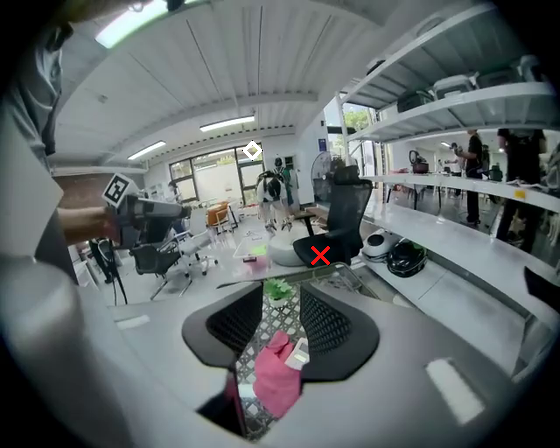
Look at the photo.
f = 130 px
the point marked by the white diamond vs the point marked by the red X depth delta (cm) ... 321
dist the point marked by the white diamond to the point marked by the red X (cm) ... 438
